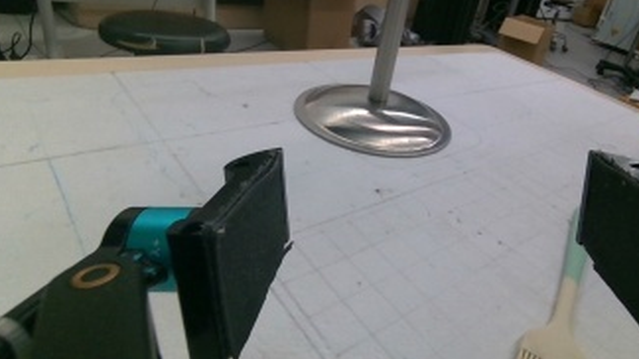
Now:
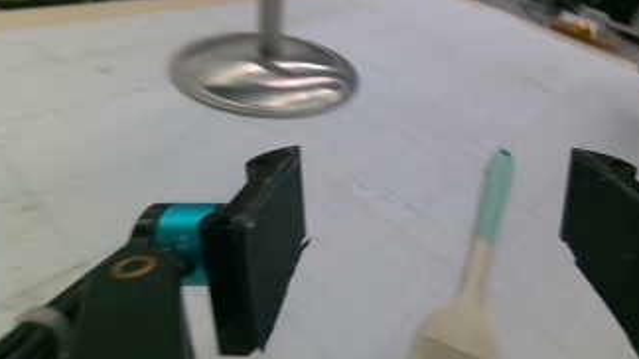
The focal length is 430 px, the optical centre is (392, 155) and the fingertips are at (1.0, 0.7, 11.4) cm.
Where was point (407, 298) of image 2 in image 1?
[504, 318]
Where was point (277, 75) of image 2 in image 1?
[382, 121]
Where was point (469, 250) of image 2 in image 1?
[558, 286]
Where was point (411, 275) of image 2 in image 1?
[506, 299]
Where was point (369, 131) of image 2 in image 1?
[462, 175]
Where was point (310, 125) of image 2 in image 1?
[411, 165]
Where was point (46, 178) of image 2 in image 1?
[212, 183]
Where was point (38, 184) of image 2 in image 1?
[206, 187]
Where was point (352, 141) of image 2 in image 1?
[447, 182]
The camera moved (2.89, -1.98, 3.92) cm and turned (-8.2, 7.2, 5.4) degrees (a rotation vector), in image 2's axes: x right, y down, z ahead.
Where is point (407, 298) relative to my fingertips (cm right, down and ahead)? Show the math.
Same point in image 1: (504, 318)
Lens distortion: small
Without the rotation = (504, 318) rotated by (8.2, -7.2, -5.4) degrees = (456, 240)
Shift in y = 240 − 298 = -58 px
Pixels from centre = 240 − 155 = 85 px
Depth = (focal length × move down − pixels from centre × move ahead) ÷ shift = (430 × (-1.98) − 85 × 3.92) ÷ (-58) = (-851.4 − 333.2) ÷ (-58) = -1184.6 ÷ (-58) = 20.4 cm
Right of the camera = (x − centre x) × depth ÷ focal length = (407 − 392) × 20.4 ÷ 430 = 0.7 cm
Down from the camera = (y − centre y) × depth ÷ focal length = (298 − 155) × 20.4 ÷ 430 = 6.8 cm
Offset = (right, down, depth) − fingertips = (0.7, 6.8, 20.4) − (1.0, 0.7, 11.4) = (-0.3, 6.1, 9.0) cm
Between the fingers? no
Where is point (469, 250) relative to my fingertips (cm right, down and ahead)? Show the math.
Same point in image 1: (558, 286)
Lens distortion: small
Without the rotation = (558, 286) rotated by (8.2, -7.2, -5.4) degrees = (503, 205)
Shift in y = 205 − 250 = -45 px
Pixels from centre = 205 − 155 = 50 px
Depth = (focal length × move down − pixels from centre × move ahead) ÷ shift = (430 × (-1.98) − 50 × 3.92) ÷ (-45) = (-851.4 − 196) ÷ (-45) = -1047.4 ÷ (-45) = 23.3 cm
Right of the camera = (x − centre x) × depth ÷ focal length = (469 − 392) × 23.3 ÷ 430 = 4.2 cm
Down from the camera = (y − centre y) × depth ÷ focal length = (250 − 155) × 23.3 ÷ 430 = 5.1 cm
Offset = (right, down, depth) − fingertips = (4.2, 5.1, 23.3) − (1.0, 0.7, 11.4) = (3.2, 4.4, 11.9) cm
Between the fingers? no
